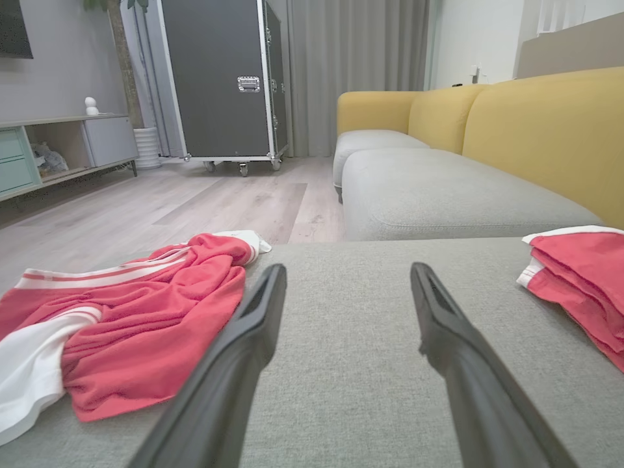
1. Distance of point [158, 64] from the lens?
It's roughly 344.3 centimeters from the lens.
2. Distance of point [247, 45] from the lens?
It's roughly 237.1 centimeters from the lens.
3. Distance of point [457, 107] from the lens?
It's roughly 165.2 centimeters from the lens.
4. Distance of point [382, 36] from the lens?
It's roughly 329.2 centimeters from the lens.
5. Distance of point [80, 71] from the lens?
It's roughly 267.7 centimeters from the lens.
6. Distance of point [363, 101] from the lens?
It's roughly 272.0 centimeters from the lens.
